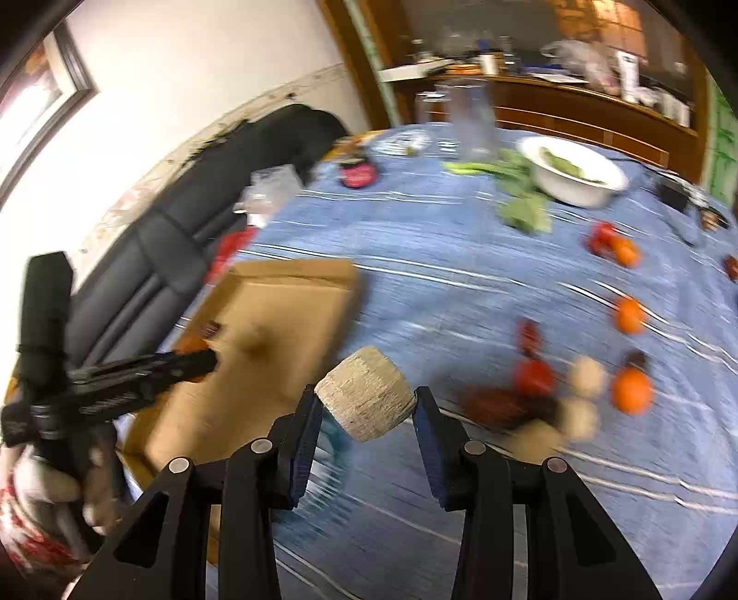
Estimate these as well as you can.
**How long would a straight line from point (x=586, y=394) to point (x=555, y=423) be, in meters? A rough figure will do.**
Approximately 0.04 metres

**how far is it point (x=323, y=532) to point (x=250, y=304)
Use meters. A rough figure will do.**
Approximately 0.27 metres

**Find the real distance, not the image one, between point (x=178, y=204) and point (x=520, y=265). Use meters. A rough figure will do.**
Approximately 1.17 metres

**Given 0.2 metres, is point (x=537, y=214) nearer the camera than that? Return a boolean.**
False

